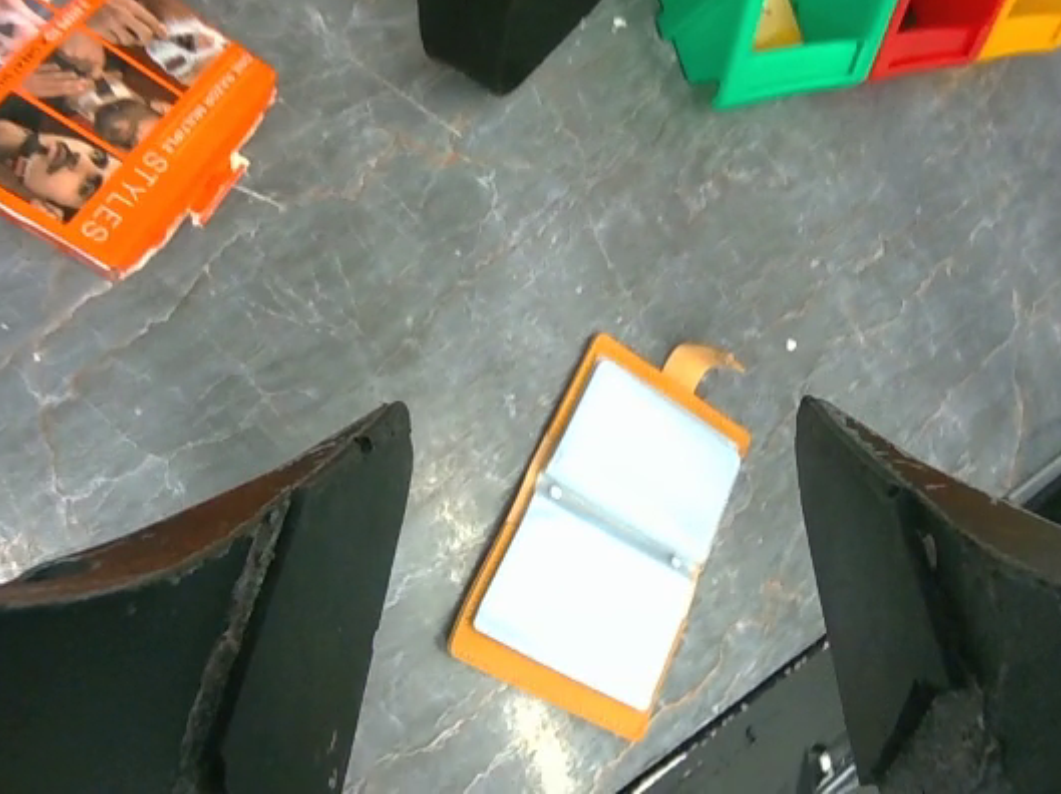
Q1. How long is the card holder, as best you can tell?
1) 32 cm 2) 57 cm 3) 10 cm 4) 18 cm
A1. 4

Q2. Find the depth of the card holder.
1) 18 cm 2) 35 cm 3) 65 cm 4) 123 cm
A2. 2

